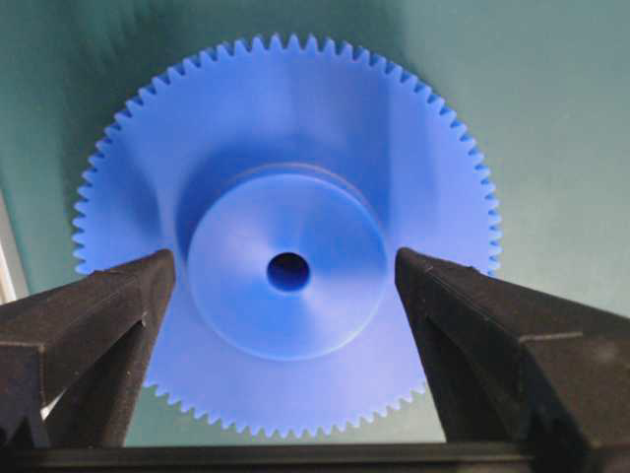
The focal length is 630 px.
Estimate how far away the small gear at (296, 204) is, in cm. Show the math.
Actual size ≈ 12.5 cm
Opposite edges: (179, 400), (384, 60)
Apparent size = √((384 − 179)² + (400 − 60)²) = 397 px
Depth = focal length × actual size / apparent size = 630 × 12.5 / 397 = 19.8 cm
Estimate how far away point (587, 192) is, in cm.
20.1
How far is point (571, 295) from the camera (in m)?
0.213
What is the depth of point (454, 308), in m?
0.119
